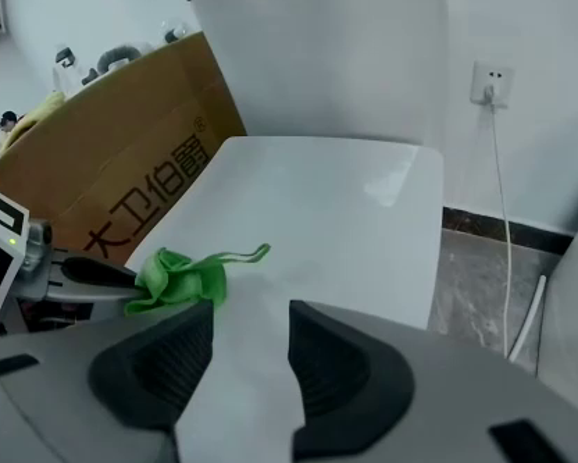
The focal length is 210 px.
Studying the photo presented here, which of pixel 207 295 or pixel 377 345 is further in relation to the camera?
pixel 207 295

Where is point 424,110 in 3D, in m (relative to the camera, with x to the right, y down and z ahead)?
(0.186, -0.149, 0.233)

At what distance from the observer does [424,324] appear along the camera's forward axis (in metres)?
0.163

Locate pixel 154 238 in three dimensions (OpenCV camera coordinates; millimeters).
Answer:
(-208, 17, 288)

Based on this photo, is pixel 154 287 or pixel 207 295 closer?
pixel 154 287

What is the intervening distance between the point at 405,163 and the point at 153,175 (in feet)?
1.426

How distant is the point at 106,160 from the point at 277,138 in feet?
1.011

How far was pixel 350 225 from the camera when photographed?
0.224 metres

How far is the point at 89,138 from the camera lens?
22.6cm

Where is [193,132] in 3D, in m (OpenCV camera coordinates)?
(-0.213, -0.223, 0.408)

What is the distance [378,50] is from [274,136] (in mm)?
202

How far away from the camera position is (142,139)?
31.2 centimetres

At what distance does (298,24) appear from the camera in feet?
0.647

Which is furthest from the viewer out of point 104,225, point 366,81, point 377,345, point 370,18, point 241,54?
point 104,225

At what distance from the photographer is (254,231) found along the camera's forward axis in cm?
25.3

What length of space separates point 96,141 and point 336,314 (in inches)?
16.18

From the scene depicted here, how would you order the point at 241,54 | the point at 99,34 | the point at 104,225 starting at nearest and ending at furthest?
the point at 241,54 < the point at 104,225 < the point at 99,34

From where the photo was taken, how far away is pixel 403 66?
0.198m

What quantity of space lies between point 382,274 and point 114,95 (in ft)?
1.527

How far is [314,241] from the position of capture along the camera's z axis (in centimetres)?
22.7

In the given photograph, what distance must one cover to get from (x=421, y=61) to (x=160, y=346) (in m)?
0.336

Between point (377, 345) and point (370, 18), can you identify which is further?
point (370, 18)

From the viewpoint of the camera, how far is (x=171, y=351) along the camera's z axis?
0.225 ft
